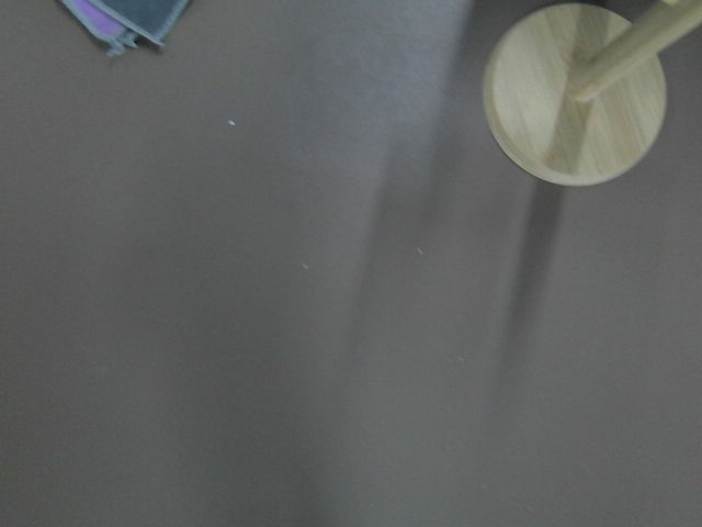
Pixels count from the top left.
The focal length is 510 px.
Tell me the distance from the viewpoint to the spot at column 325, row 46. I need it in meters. Roughly 0.411 m.
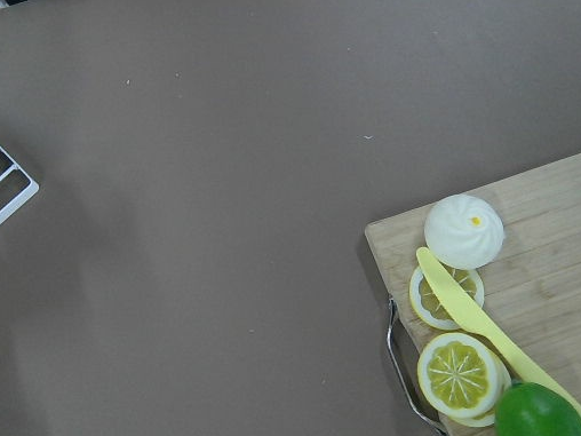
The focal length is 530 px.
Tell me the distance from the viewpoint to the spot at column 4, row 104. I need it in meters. Roughly 0.493 m.
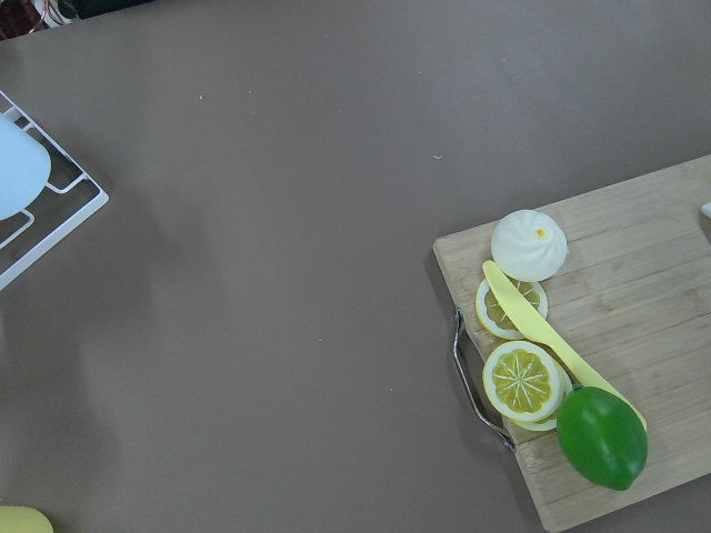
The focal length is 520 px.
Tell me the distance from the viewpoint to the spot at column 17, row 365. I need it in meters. Roughly 0.415 m.
